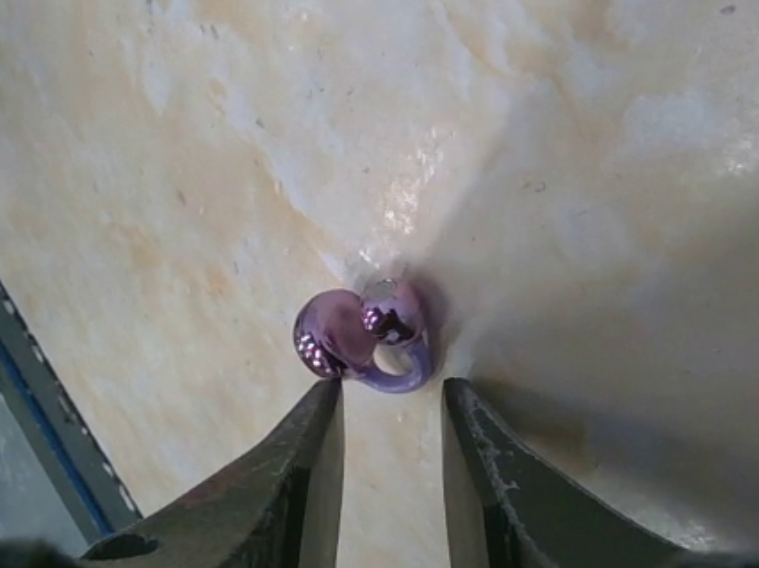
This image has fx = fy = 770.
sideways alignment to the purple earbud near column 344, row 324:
Left: 1cm.
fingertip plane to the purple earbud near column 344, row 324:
1cm.
